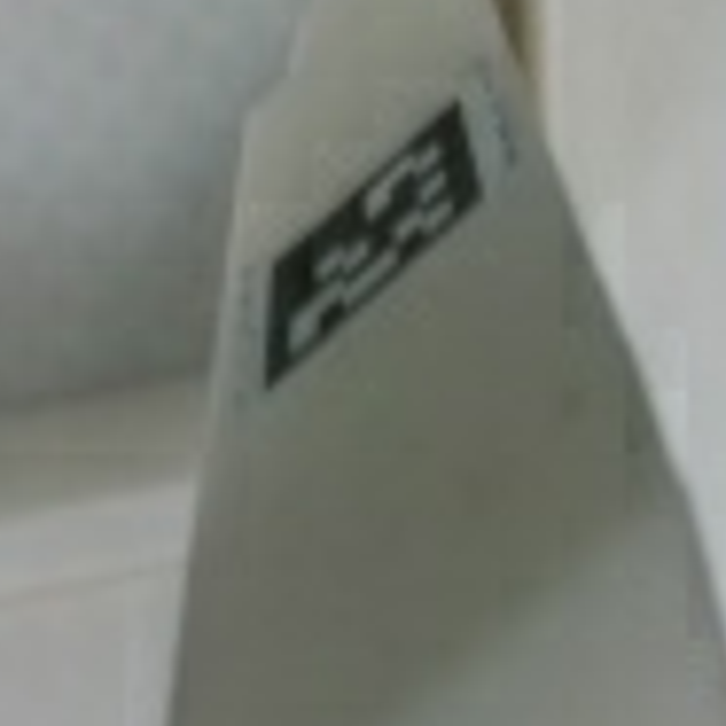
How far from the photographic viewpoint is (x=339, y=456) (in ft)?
0.273

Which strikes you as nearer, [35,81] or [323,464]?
[323,464]

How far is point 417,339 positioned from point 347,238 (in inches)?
0.88

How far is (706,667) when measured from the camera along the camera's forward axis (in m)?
0.061

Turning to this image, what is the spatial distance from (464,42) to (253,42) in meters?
0.059

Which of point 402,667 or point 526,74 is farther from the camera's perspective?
point 526,74

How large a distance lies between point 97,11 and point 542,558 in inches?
5.29

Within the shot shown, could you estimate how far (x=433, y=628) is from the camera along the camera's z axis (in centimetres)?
6.5

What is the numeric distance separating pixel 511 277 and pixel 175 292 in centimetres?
11.1

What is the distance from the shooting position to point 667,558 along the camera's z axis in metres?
0.061

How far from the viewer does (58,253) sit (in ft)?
0.625

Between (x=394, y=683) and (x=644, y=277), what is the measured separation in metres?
0.110

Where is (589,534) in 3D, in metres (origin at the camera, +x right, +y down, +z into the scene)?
(0.011, 0.005, 0.063)

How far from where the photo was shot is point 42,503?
17.6 cm

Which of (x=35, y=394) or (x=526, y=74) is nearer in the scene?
(x=526, y=74)

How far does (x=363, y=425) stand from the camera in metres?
0.085

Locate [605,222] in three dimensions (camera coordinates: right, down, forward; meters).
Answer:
(0.032, -0.011, 0.165)

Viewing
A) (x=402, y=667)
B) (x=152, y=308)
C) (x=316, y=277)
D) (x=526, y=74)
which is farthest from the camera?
(x=152, y=308)

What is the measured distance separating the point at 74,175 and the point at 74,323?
1.3 centimetres

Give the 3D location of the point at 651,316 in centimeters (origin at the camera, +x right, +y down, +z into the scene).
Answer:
(3.9, -0.4, 16.8)

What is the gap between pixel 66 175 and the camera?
7.41 inches

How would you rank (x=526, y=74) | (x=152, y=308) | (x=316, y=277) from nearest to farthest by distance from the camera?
1. (x=316, y=277)
2. (x=526, y=74)
3. (x=152, y=308)

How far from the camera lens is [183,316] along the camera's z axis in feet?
0.632
